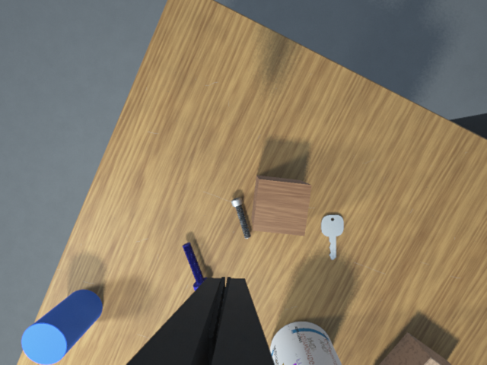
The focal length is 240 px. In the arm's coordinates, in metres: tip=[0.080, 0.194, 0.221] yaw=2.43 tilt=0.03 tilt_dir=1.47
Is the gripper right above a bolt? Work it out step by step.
Bolt: at (241, 216)
Where the gripper would land: (236, 212)
Gap right in the image: about 0.006 m
Gap up in the image: about -0.003 m
Image right, in the arm's axes = (cos(yaw), sin(yaw)) = (cos(2.43), sin(2.43)) = (-0.757, 0.653)
Image up, in the arm's axes = (-sin(yaw), cos(yaw)) = (-0.653, -0.757)
Move = gap right * image right + gap up * image up = 0.006 * (-0.757, 0.653) + (-0.003) * (-0.653, -0.757) = (-0.003, 0.006) m
New position = tip + move = (0.080, 0.194) + (-0.003, 0.006) = (0.077, 0.200) m
Distance to move = sqrt((-0.003)^2 + 0.006^2) = 0.007 m
Lined up (within 0.02 m)? 0.007 < 0.02, so yes
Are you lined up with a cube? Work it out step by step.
Cube: at (280, 205)
Where the gripper would land: (236, 212)
Gap right in the image: about 0.042 m
Gap up in the image: about 0.018 m
Image right, in the arm's axes = (cos(yaw), sin(yaw)) = (cos(2.43), sin(2.43)) = (-0.757, 0.653)
Image up, in the arm's axes = (-sin(yaw), cos(yaw)) = (-0.653, -0.757)
Move = gap right * image right + gap up * image up = 0.042 * (-0.757, 0.653) + 0.018 * (-0.653, -0.757) = (-0.044, 0.014) m
New position = tip + move = (0.080, 0.194) + (-0.044, 0.014) = (0.036, 0.208) m
Distance to move = sqrt((-0.044)^2 + 0.014^2) = 0.046 m
Lined up (within 0.02 m)? 0.046 >= 0.02, so no
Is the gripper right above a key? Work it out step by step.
Key: at (332, 230)
Where the gripper would land: (236, 212)
Gap right in the image: about 0.110 m
Gap up in the image: about -0.020 m
Image right, in the arm's axes = (cos(yaw), sin(yaw)) = (cos(2.43), sin(2.43)) = (-0.757, 0.653)
Image up, in the arm's axes = (-sin(yaw), cos(yaw)) = (-0.653, -0.757)
Move = gap right * image right + gap up * image up = 0.110 * (-0.757, 0.653) + (-0.020) * (-0.653, -0.757) = (-0.070, 0.087) m
New position = tip + move = (0.080, 0.194) + (-0.070, 0.087) = (0.010, 0.281) m
Distance to move = sqrt((-0.070)^2 + 0.087^2) = 0.112 m
Lined up (within 0.02 m)? 0.112 >= 0.02, so no
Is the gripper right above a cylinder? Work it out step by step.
Cylinder: at (62, 327)
Where the gripper would land: (236, 212)
Gap right in the image: about -0.166 m
Gap up in the image: about -0.103 m
Image right, in the arm's axes = (cos(yaw), sin(yaw)) = (cos(2.43), sin(2.43)) = (-0.757, 0.653)
Image up, in the arm's axes = (-sin(yaw), cos(yaw)) = (-0.653, -0.757)
Move = gap right * image right + gap up * image up = -0.166 * (-0.757, 0.653) + (-0.103) * (-0.653, -0.757) = (0.193, -0.030) m
New position = tip + move = (0.080, 0.194) + (0.193, -0.030) = (0.273, 0.164) m
Distance to move = sqrt(0.193^2 + (-0.030)^2) = 0.195 m
Lined up (within 0.02 m)? 0.195 >= 0.02, so no
